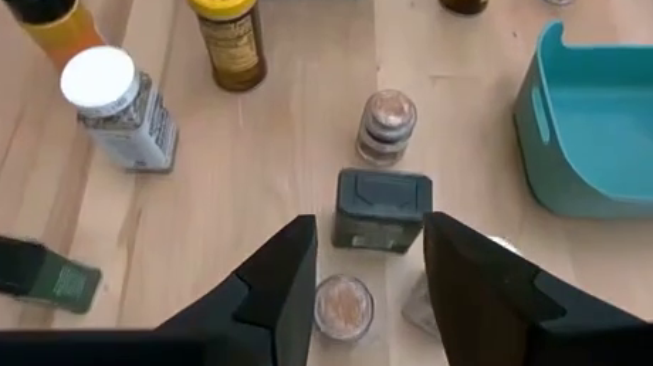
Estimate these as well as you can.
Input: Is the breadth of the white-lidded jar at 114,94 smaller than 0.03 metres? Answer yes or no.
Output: no
